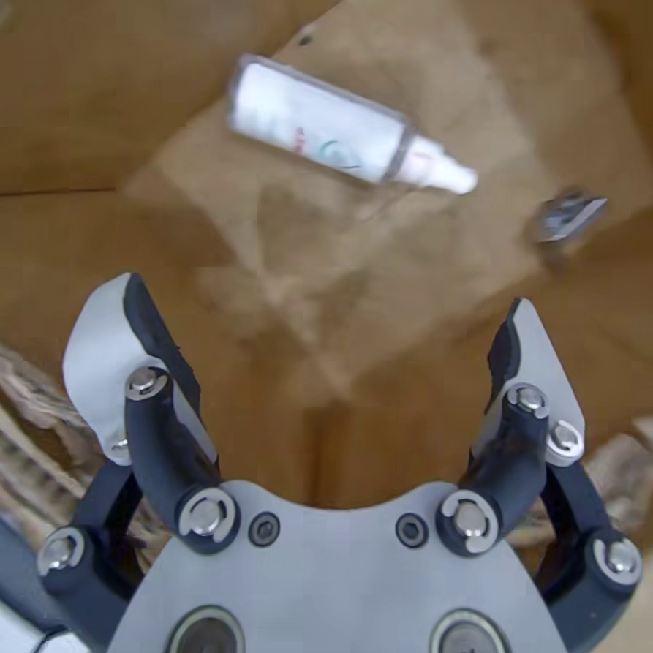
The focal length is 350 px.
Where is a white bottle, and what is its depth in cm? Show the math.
Location: (328, 126)
Edge pixels: (230, 87), (477, 182)
Apparent size = √((477 − 230)² + (182 − 87)²) = 265 px
Real size ≈ 14.3 cm
Distance = focal length × real size ÷ apparent size = 350 × 14.3 ÷ 265 = 18.9 cm
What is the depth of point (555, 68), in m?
0.198
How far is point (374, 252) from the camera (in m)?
0.232
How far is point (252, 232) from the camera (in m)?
0.229
